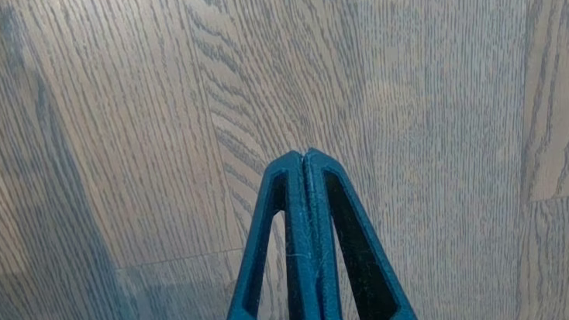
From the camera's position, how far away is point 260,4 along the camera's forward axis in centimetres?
37.9

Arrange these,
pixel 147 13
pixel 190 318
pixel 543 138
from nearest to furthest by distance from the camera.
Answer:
1. pixel 147 13
2. pixel 543 138
3. pixel 190 318

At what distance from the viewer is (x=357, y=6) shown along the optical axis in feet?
1.251

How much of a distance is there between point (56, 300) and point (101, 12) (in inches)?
10.98

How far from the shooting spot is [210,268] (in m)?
0.462

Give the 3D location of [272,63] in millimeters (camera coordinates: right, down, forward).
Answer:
(-10, -74, 395)

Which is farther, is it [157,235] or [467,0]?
[157,235]

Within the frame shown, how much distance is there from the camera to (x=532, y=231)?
457mm

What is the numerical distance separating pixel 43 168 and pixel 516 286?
0.446m

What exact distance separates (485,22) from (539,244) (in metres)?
0.211

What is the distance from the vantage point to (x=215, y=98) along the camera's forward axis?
1.327 ft

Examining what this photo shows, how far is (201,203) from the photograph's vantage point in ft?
1.435

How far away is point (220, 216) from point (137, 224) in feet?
0.248

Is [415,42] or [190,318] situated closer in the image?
[415,42]

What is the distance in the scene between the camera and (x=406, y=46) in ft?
1.289

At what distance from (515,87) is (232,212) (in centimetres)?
25.4

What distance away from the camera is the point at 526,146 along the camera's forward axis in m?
0.427

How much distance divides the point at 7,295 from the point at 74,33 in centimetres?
26.8

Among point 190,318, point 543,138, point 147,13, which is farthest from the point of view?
point 190,318

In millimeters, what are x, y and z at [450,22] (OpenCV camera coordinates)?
(124, -102, 388)

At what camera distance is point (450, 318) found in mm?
488

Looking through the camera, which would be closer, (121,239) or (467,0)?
(467,0)

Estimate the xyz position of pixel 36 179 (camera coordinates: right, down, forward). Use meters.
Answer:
(-0.216, 0.017, 0.425)
